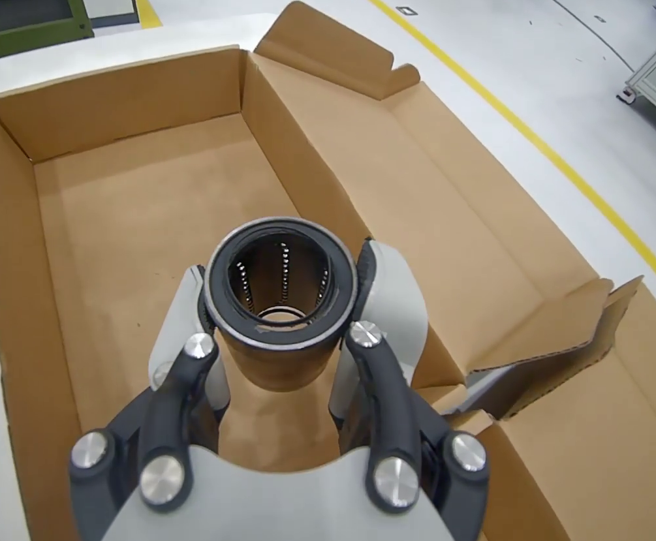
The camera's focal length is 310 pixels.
Is pixel 117,51 nearer the camera than the cardboard box at 147,194 is? Format: JSON
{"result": false}
For the log: distance between pixel 31,109 and pixel 399,190 in centimeters? Format: JSON
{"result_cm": 30.0}
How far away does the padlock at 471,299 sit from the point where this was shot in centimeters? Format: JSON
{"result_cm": null}
